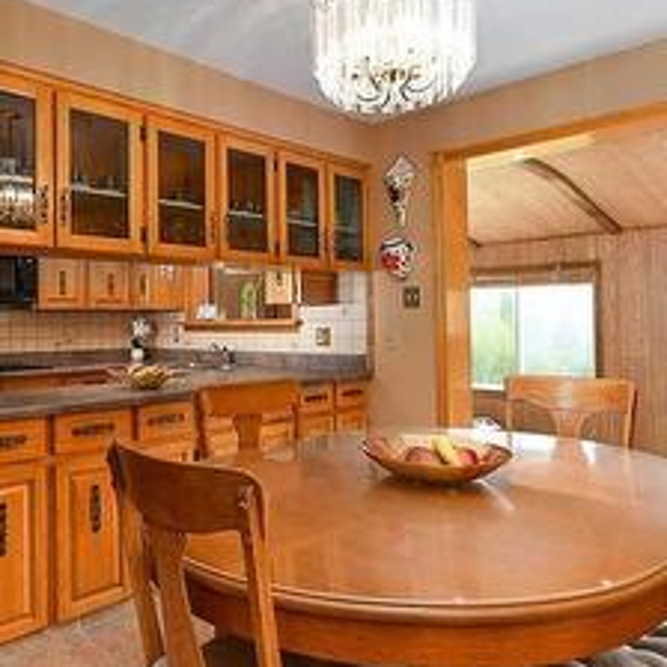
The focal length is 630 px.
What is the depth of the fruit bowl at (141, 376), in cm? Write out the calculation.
Edge pixels: (108, 379), (182, 374)
Physical size ≈ 33.4 cm
Size in the image = √((182 - 108)² + (379 - 374)²) = 74 px
Distance = focal length × physical size / size in the image = 630 × 33.4 / 74 = 284.4 cm
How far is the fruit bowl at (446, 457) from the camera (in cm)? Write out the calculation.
Edge pixels: (364, 454), (511, 454)
Physical size ≈ 36.0 cm
Size in the image = 511 - 364 = 147 px
Distance = focal length × physical size / size in the image = 630 × 36.0 / 147 = 154.3 cm
